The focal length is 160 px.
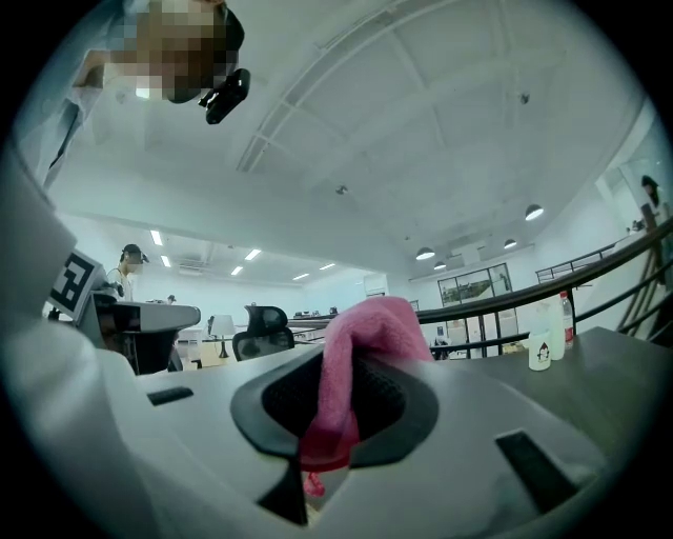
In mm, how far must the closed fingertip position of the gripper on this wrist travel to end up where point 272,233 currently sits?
2758

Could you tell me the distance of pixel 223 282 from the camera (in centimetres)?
586.8

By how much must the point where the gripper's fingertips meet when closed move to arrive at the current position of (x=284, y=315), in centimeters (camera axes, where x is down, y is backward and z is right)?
(28.4, -92.0, -35.7)

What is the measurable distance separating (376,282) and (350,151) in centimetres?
447.3

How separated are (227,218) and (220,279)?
5.157 metres

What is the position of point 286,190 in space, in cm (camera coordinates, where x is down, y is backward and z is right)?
(-147.0, -283.2, -99.4)

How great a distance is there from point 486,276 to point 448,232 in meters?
2.597

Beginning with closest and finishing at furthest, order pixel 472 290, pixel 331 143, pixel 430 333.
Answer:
1. pixel 331 143
2. pixel 472 290
3. pixel 430 333

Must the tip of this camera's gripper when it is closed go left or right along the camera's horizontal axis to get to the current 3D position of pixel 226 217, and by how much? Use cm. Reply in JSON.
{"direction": "left", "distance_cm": 165.7}

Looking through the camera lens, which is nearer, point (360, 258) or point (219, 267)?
point (360, 258)

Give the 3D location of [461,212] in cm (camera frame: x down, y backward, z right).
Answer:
(-163.5, -399.3, 374.8)

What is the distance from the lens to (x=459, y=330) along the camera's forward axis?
20.146ft

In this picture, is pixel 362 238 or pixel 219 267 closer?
pixel 362 238

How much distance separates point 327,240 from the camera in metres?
3.405

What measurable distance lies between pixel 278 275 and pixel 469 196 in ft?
23.342

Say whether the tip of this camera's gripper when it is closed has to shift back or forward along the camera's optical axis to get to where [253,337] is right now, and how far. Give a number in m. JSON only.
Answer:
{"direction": "forward", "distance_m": 0.659}

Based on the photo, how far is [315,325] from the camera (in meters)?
1.442

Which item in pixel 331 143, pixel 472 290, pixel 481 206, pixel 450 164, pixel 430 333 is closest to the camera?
pixel 331 143

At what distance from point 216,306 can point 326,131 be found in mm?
7092

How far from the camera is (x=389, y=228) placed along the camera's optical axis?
16.160 feet

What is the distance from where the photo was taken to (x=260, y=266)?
19.912ft

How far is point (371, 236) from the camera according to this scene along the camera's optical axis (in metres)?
4.650

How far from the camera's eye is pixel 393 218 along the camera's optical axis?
4419 mm

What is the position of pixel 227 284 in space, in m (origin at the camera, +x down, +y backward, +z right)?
(0.805, -5.955, -4.689)

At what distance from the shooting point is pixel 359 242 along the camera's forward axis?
4.173 m

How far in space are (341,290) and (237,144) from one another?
557.1cm

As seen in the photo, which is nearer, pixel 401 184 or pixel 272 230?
pixel 272 230
